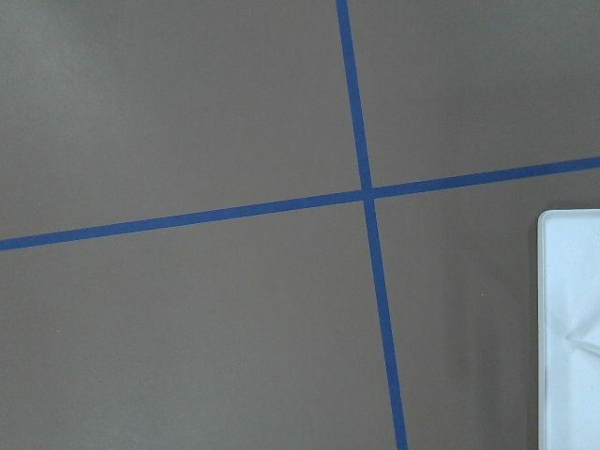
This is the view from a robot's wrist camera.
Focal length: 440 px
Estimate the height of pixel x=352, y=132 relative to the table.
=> 0cm.
